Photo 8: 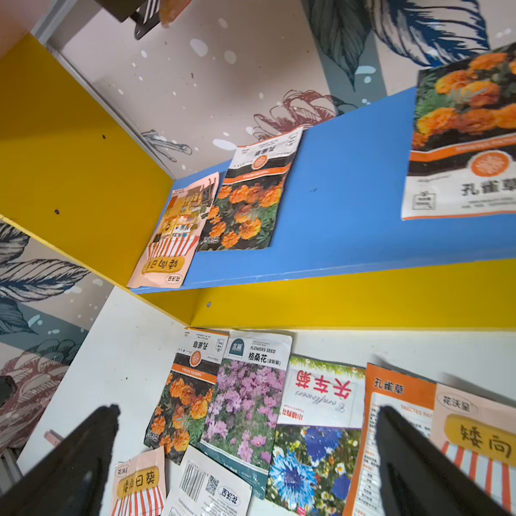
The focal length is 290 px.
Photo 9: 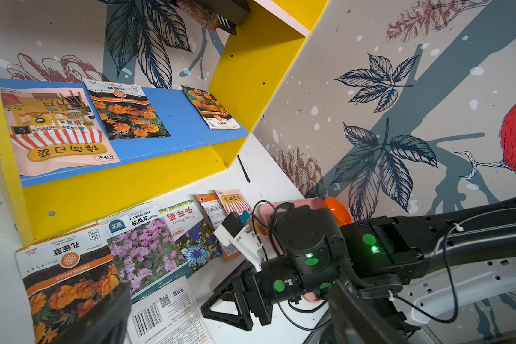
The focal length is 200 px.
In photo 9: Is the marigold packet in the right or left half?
Left.

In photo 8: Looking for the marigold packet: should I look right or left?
Left.

